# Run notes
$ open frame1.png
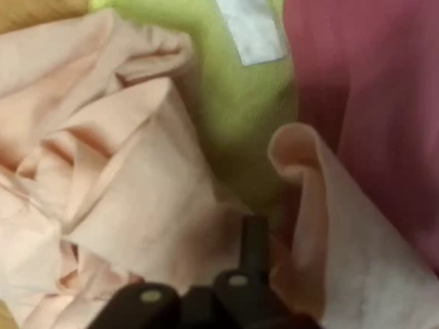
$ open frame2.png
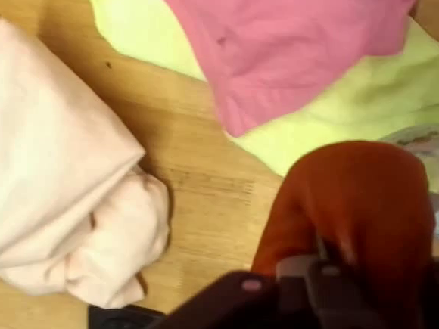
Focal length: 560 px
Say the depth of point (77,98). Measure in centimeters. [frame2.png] About 37.5 cm
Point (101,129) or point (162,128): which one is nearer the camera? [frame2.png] Point (101,129)
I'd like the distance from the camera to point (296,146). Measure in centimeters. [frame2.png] About 39.3 cm
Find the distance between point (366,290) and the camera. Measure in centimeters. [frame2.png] About 13.4 cm
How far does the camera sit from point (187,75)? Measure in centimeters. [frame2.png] About 41.3 cm
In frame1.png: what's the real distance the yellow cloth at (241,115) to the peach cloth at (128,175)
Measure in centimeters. About 6.5 cm
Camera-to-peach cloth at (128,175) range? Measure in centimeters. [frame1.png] About 16.6 cm
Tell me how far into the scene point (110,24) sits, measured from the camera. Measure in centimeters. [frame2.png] About 41.6 cm
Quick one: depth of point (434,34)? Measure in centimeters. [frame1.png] About 17.8 cm
